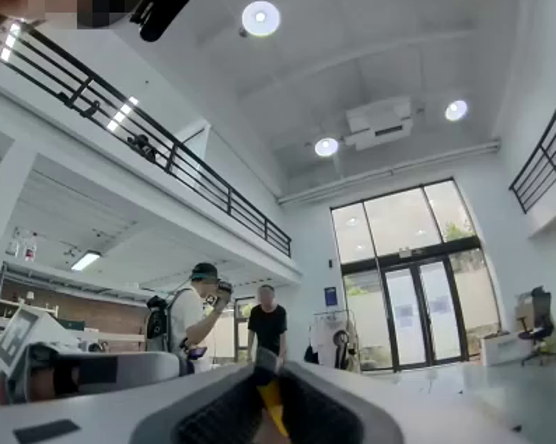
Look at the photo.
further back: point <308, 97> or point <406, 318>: point <308, 97>
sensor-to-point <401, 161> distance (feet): 16
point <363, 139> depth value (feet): 15
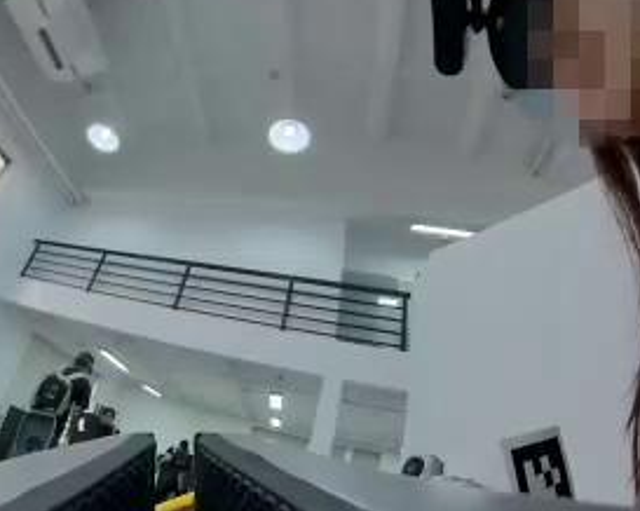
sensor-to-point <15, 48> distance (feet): 11
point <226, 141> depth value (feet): 19
